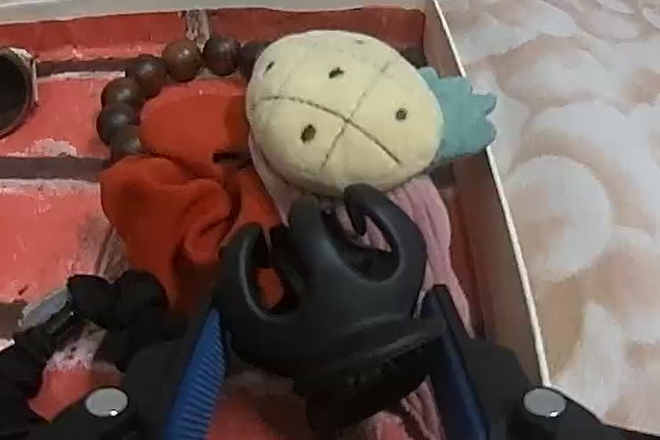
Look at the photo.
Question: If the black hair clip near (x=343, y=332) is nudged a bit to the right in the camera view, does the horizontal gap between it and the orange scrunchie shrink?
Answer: No.

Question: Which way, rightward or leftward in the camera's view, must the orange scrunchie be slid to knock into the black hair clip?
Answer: Rightward.

